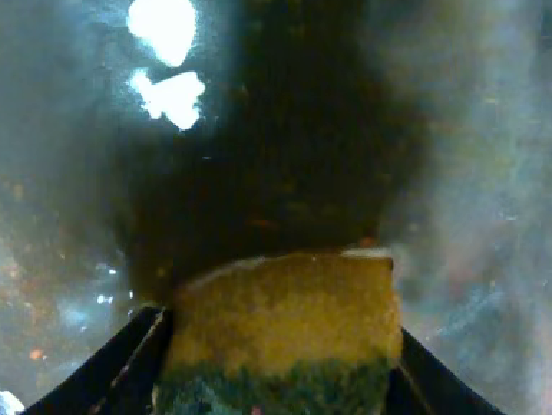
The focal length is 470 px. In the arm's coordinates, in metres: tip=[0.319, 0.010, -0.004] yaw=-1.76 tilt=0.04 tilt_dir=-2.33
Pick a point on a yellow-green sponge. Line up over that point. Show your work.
Yellow-green sponge: at (287, 322)
Spot straight below the gripper: (260, 325)
Gap right in the picture ≈ 0.004 m
Gap up in the picture ≈ 0.018 m
Picture right, in the arm's axes = (cos(yaw), sin(yaw)) = (cos(-1.76), sin(-1.76)) = (-0.188, -0.982)
Picture up, in the arm's axes = (-sin(yaw), cos(yaw)) = (0.982, -0.188)
Move = gap right * picture right + gap up * picture up = 0.004 * (-0.188, -0.982) + 0.018 * (0.982, -0.188) = (0.017, -0.007) m
Target = tip + move = (0.319, 0.010) + (0.017, -0.007) = (0.336, 0.003) m
Length of the move = sqrt(0.017^2 + (-0.007)^2) = 0.018 m
Already lined up (within 0.02 m)? 0.018 < 0.02, so yes
